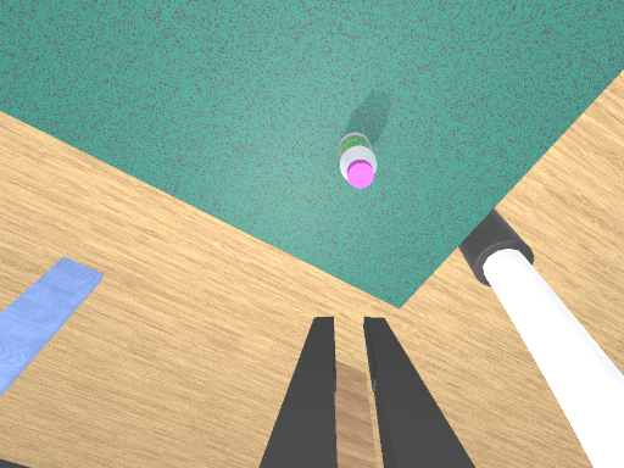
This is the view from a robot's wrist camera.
(1) What's the lateral misalignment of the bottle relative to the jaws?
Solution: 30 mm to the right to line up with the bottle.
(2) Determine the axial distance between the fingertips and the bottle.
Solution: The bottle: 294 mm.
(3) Give me the side offset to pixel [421, 210], measured from the fingertips.
Solution: I'd say 139 mm to the right.
(4) need to line the fingers up with pixel [289, 93], which way, left or right?
Solution: Going by the photo, left.
(5) I need to line up with pixel [190, 17]. How far sideways?
Solution: My estimate is 168 mm to the left.
